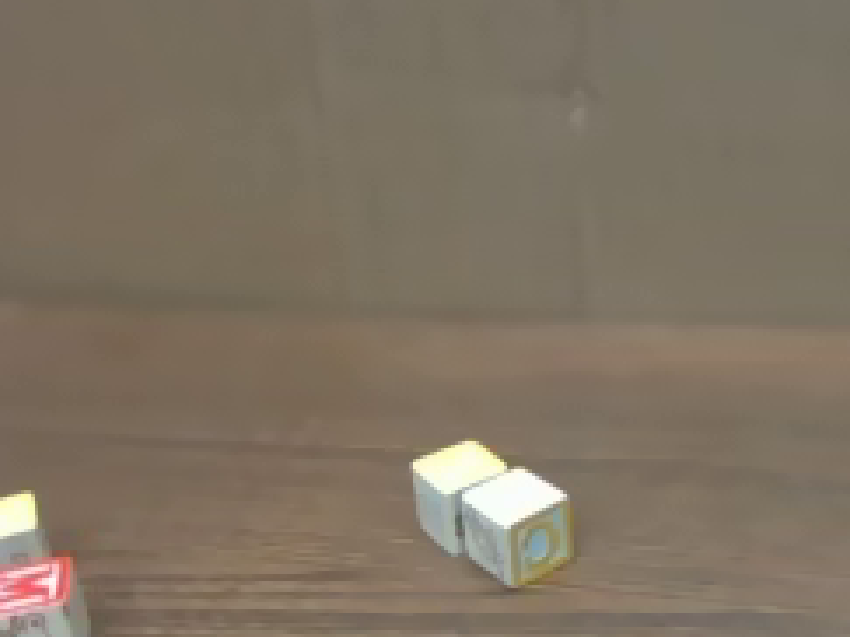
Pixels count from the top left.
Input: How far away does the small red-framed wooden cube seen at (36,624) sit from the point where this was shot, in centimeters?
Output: 39.1
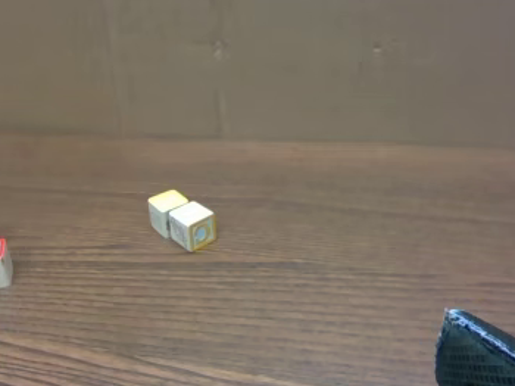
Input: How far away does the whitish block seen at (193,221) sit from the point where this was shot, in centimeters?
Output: 41.7
